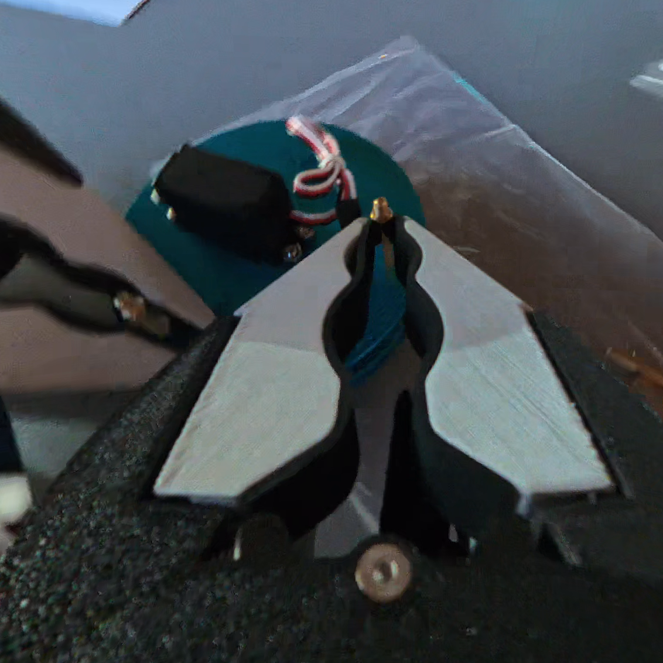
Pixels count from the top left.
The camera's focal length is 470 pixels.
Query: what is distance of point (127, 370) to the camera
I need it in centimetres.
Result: 14.5cm.
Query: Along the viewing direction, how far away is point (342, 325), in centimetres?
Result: I'd say 10.0cm.
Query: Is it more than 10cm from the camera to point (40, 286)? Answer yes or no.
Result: Yes
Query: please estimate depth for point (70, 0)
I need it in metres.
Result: 0.335m, roughly.
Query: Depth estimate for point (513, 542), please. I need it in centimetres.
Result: Its depth is about 5.9cm.
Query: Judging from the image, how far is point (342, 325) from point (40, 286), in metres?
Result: Straight line: 0.121m.
